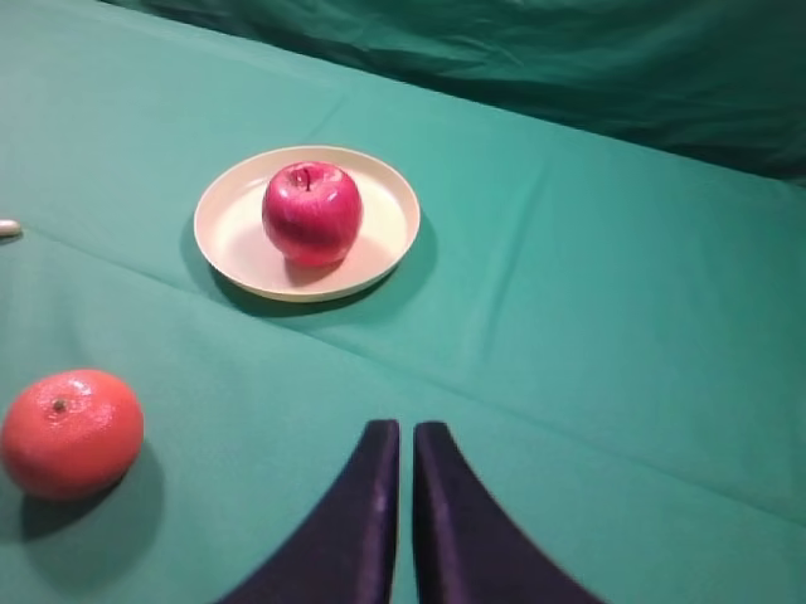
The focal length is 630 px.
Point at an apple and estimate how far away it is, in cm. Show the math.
Location: (311, 200)
Edges: (312, 161), (312, 266)
Size in pixels = 266 - 161 = 105 px
Real size ~ 7.9 cm
Depth = focal length * real size / size in pixels = 630 * 7.9 / 105 = 47.4 cm
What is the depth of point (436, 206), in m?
0.564
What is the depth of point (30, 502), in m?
0.378
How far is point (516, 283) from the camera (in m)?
0.507
